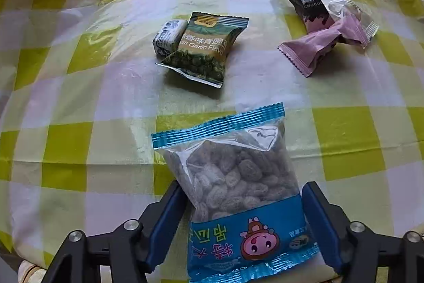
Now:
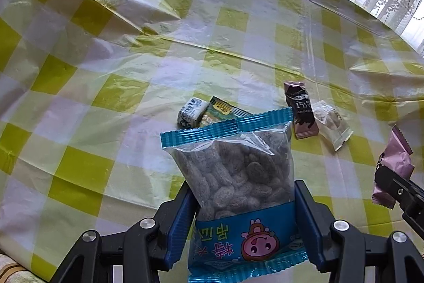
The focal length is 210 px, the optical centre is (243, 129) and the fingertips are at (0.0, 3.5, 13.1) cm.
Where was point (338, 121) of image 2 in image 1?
[358, 14]
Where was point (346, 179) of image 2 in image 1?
[383, 83]
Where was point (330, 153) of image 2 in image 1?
[357, 52]
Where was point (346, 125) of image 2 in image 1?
[370, 19]
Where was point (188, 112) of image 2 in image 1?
[162, 37]
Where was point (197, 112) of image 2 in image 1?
[174, 34]
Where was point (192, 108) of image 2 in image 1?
[168, 32]
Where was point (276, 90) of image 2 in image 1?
out of view
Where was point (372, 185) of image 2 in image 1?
[414, 89]
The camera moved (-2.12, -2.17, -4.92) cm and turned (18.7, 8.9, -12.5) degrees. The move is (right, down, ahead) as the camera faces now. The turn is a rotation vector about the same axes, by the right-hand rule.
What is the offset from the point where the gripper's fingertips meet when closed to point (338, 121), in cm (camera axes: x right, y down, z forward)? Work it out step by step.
Match in image 1: (358, 14)
Lens distortion: too large to triangulate
Depth ≈ 28.1 cm
Right of the camera ≈ 13.6 cm
Down from the camera ≈ -1.1 cm
Offset = (right, down, depth) - fingertips = (13.6, -1.1, 28.1) - (0.0, 3.5, 13.1) = (13.6, -4.6, 15.0) cm
Between the fingers? no
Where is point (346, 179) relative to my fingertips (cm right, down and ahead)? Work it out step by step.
Match in image 1: (383, 83)
Lens distortion: too large to triangulate
Depth ≈ 24.0 cm
Right of the camera ≈ 13.1 cm
Down from the camera ≈ 6.4 cm
Offset = (right, down, depth) - fingertips = (13.1, 6.4, 24.0) - (0.0, 3.5, 13.1) = (13.1, 2.9, 10.9) cm
Between the fingers? no
